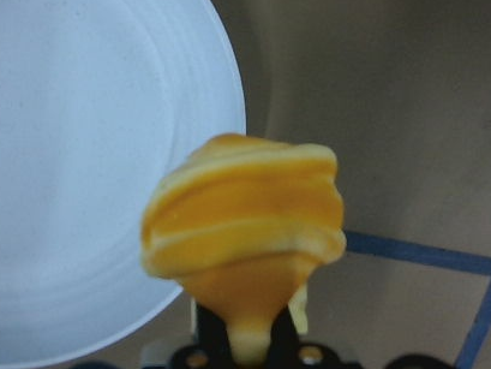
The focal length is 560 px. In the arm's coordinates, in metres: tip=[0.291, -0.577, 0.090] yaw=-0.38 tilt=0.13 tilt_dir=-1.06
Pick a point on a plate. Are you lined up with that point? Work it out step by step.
Plate: at (21, 58)
Where the gripper would land: (201, 198)
Offset right in the image: about -0.073 m
Offset up in the image: about 0.067 m
Image right, in the arm's axes = (cos(yaw), sin(yaw)) = (cos(-0.38), sin(-0.38)) = (0.929, -0.371)
Image up, in the arm's axes = (-sin(yaw), cos(yaw)) = (0.371, 0.929)
Move = offset right * image right + offset up * image up = -0.073 * (0.929, -0.371) + 0.067 * (0.371, 0.929) = (-0.043, 0.089) m
Target = tip + move = (0.291, -0.577) + (-0.043, 0.089) = (0.248, -0.488) m
Distance to move = sqrt((-0.043)^2 + 0.089^2) = 0.099 m
Lined up (within 0.02 m)? 0.099 >= 0.02, so no
